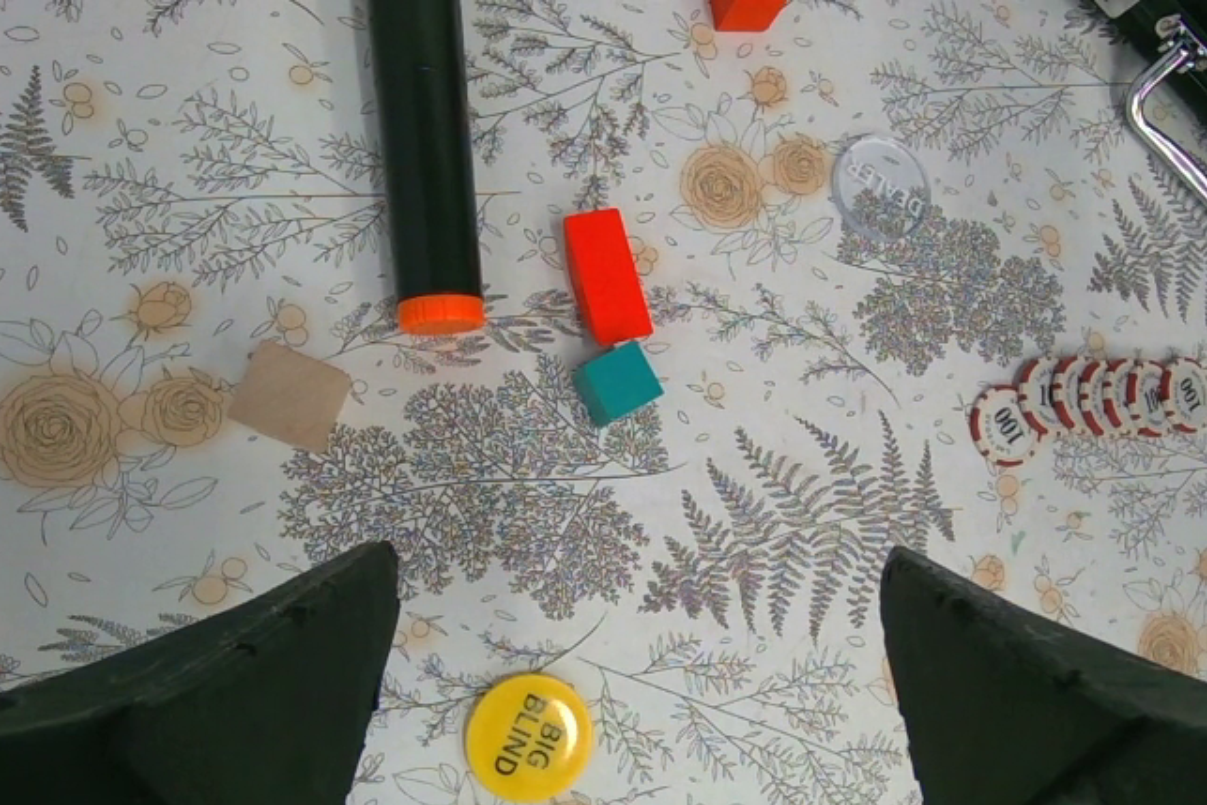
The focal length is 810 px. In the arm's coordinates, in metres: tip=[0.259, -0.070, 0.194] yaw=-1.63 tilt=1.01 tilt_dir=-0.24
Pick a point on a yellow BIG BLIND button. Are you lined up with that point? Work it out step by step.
Yellow BIG BLIND button: at (526, 740)
Going straight down, the gripper lands at: (511, 552)
Offset right in the picture ≈ 0.006 m
Offset up in the picture ≈ -0.074 m
Picture right, in the arm's axes = (cos(yaw), sin(yaw)) = (cos(-1.63), sin(-1.63)) = (-0.059, -0.998)
Picture up, in the arm's axes = (-sin(yaw), cos(yaw)) = (0.998, -0.059)
Move = offset right × picture right + offset up × picture up = 0.006 × (-0.059, -0.998) + (-0.074) × (0.998, -0.059) = (-0.074, -0.002) m
Target = tip + move = (0.259, -0.070) + (-0.074, -0.002) = (0.185, -0.072) m
Length of the move = √((-0.074)² + (-0.002)²) = 0.074 m
Lined up (within 0.02 m)? 0.074 ≥ 0.02, so no
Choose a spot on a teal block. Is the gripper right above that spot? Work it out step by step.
Teal block: at (614, 379)
Going straight down, the gripper lands at: (511, 552)
Offset right in the picture ≈ 0.035 m
Offset up in the picture ≈ 0.068 m
Picture right, in the arm's axes = (cos(yaw), sin(yaw)) = (cos(-1.63), sin(-1.63)) = (-0.059, -0.998)
Picture up, in the arm's axes = (-sin(yaw), cos(yaw)) = (0.998, -0.059)
Move = offset right × picture right + offset up × picture up = 0.035 × (-0.059, -0.998) + 0.068 × (0.998, -0.059) = (0.066, -0.039) m
Target = tip + move = (0.259, -0.070) + (0.066, -0.039) = (0.325, -0.109) m
Length of the move = √(0.066² + (-0.039)²) = 0.077 m
Lined up (within 0.02 m)? 0.077 ≥ 0.02, so no
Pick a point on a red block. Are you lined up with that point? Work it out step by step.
Red block: at (609, 291)
Going straight down, the gripper lands at: (511, 552)
Offset right in the picture ≈ 0.034 m
Offset up in the picture ≈ 0.105 m
Picture right, in the arm's axes = (cos(yaw), sin(yaw)) = (cos(-1.63), sin(-1.63)) = (-0.059, -0.998)
Picture up, in the arm's axes = (-sin(yaw), cos(yaw)) = (0.998, -0.059)
Move = offset right × picture right + offset up × picture up = 0.034 × (-0.059, -0.998) + 0.105 × (0.998, -0.059) = (0.103, -0.040) m
Target = tip + move = (0.259, -0.070) + (0.103, -0.040) = (0.362, -0.110) m
Length of the move = √(0.103² + (-0.040)²) = 0.110 m
Lined up (within 0.02 m)? 0.110 ≥ 0.02, so no
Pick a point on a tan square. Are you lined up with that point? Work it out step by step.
Tan square: at (293, 389)
Going straight down, the gripper lands at: (511, 552)
Offset right in the picture ≈ -0.084 m
Offset up in the picture ≈ 0.060 m
Picture right, in the arm's axes = (cos(yaw), sin(yaw)) = (cos(-1.63), sin(-1.63)) = (-0.059, -0.998)
Picture up, in the arm's axes = (-sin(yaw), cos(yaw)) = (0.998, -0.059)
Move = offset right × picture right + offset up × picture up = -0.084 × (-0.059, -0.998) + 0.060 × (0.998, -0.059) = (0.065, 0.080) m
Target = tip + move = (0.259, -0.070) + (0.065, 0.080) = (0.324, 0.010) m
Length of the move = √(0.065² + 0.080²) = 0.103 m
Lined up (within 0.02 m)? 0.103 ≥ 0.02, so no
